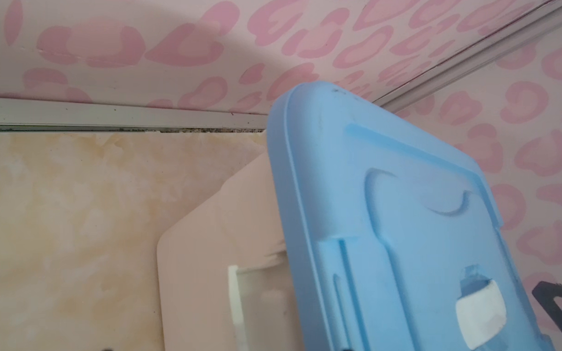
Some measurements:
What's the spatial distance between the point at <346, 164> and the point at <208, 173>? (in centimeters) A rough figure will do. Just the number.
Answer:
20
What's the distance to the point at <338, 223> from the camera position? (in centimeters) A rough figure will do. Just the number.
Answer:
12
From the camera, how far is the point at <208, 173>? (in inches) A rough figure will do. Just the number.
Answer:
13
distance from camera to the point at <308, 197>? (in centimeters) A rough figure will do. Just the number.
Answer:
12
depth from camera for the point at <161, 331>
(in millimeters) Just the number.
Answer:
225
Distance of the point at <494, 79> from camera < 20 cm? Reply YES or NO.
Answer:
NO
